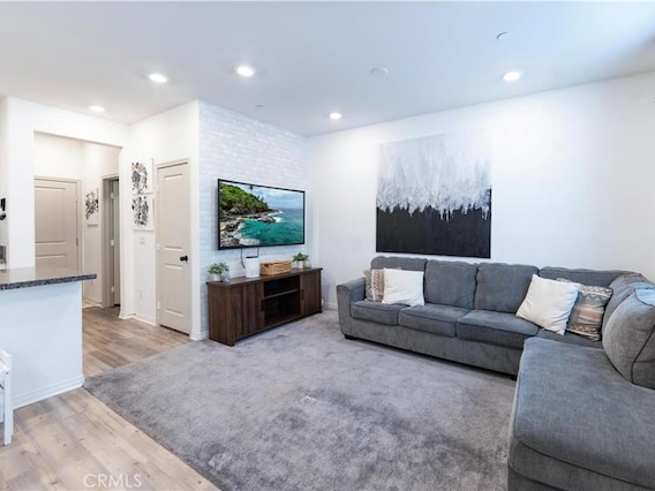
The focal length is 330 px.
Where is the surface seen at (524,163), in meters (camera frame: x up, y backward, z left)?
(0.90, -3.54, -2.14)

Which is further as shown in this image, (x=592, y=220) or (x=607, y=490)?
(x=592, y=220)

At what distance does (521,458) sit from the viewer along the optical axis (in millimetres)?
1359

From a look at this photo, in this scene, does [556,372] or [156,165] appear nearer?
[556,372]

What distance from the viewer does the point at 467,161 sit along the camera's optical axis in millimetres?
3872

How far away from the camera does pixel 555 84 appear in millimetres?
3227

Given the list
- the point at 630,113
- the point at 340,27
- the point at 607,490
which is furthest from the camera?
the point at 630,113

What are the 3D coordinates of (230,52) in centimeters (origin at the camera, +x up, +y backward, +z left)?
(156, -275, 78)

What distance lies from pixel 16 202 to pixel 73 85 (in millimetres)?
1469

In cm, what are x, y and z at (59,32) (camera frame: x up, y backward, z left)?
(155, -254, 195)

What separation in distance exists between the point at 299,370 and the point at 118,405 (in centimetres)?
138

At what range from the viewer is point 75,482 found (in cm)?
175

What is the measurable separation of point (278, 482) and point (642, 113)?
415cm

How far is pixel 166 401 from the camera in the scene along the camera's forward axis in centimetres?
254

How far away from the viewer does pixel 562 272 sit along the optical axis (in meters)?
3.10

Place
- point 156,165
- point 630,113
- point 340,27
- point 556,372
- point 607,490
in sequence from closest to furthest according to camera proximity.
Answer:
point 607,490 → point 556,372 → point 340,27 → point 630,113 → point 156,165

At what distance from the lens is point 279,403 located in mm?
2480

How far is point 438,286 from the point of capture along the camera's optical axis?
3.71m

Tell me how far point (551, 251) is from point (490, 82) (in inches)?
72.3

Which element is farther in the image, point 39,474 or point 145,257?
point 145,257

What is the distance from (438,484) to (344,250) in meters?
3.52

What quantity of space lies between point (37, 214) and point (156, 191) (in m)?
2.65

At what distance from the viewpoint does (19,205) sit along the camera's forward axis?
12.6 feet
